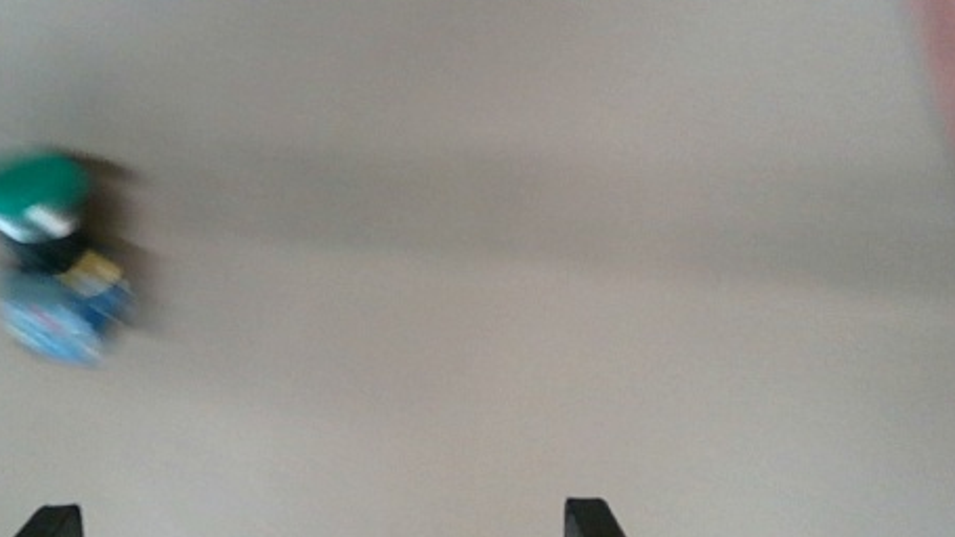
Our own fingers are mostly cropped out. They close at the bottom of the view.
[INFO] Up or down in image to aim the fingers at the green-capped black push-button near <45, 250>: up
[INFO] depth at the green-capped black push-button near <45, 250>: 12 inches
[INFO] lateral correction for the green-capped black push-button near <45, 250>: left
